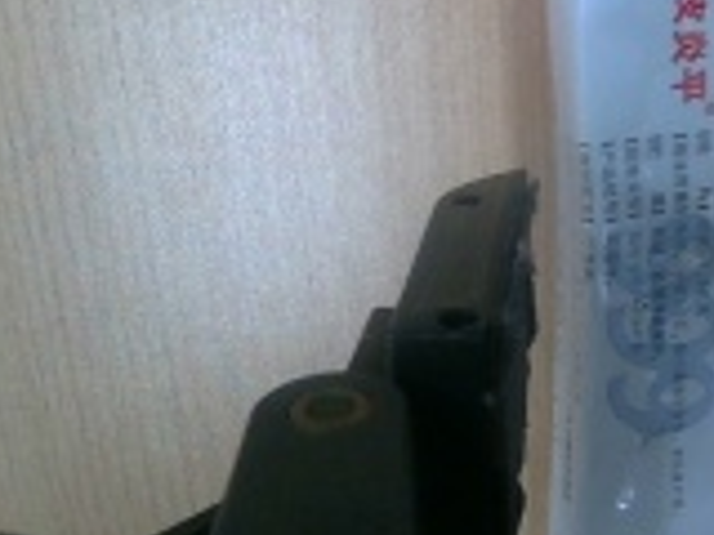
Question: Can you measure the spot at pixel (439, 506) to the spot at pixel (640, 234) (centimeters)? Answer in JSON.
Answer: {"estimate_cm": 5}

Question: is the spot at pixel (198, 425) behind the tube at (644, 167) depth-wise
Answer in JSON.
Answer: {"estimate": true}

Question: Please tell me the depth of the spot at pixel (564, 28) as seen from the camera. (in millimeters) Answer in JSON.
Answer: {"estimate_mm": 109}

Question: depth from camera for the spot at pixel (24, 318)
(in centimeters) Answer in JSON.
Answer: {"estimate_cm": 15}

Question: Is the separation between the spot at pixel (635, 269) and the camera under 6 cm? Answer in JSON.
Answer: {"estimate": false}

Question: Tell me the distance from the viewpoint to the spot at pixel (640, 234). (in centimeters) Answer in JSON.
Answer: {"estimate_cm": 11}

